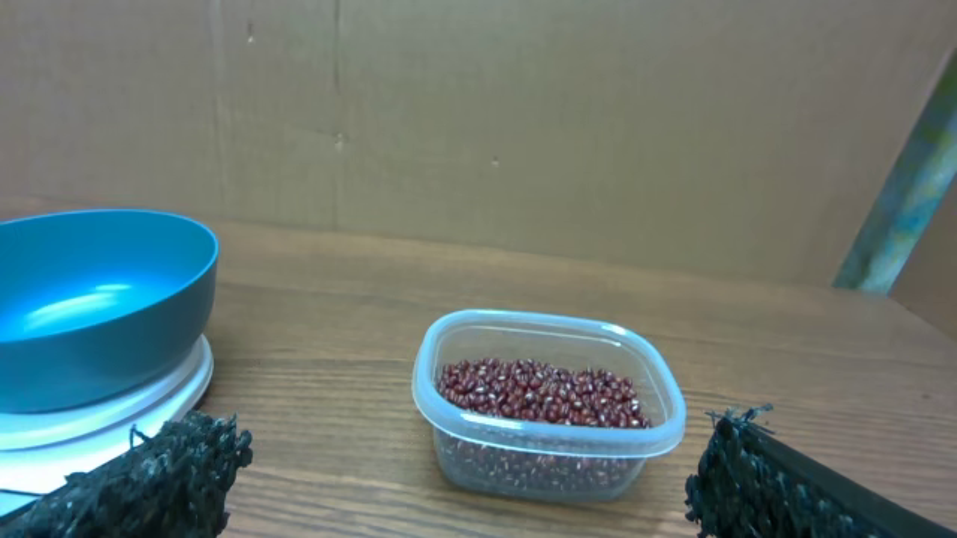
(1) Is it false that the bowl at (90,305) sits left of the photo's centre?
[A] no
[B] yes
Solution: [A] no
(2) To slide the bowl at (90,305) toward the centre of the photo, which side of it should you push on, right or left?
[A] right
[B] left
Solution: [B] left
